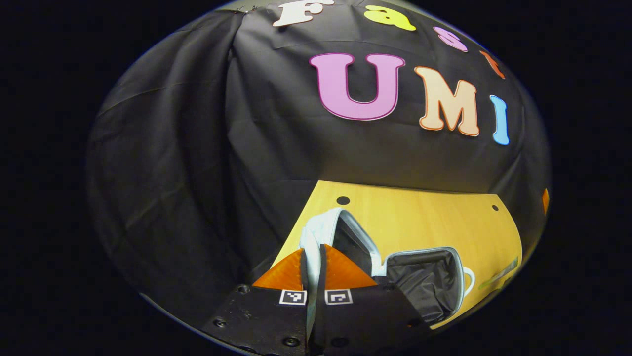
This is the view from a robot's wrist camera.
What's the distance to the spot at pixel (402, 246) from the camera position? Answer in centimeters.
39.9 cm or so.
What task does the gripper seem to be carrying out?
It seems to be handling the lid or flap of an open, pale-edged case or bag.
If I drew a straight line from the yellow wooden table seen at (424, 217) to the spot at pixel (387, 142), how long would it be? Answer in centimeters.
About 36.3 cm, straight-line.
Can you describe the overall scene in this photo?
A fisheye view shows a gripper with two orange-tipped fingers reaching over a yellowish wooden surface, where an open pale-edged case or bag with a dark lining sits between and beside the fingers. Behind it hangs black fabric decorated with large colourful letters. The corners of the image are black.
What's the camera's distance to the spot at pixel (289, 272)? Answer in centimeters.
About 9.3 cm from the camera.
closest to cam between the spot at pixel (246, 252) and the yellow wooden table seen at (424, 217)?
Closer: the yellow wooden table seen at (424, 217)
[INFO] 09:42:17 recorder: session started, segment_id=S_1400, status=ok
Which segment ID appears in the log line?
S_1400
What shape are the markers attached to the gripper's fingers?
Square
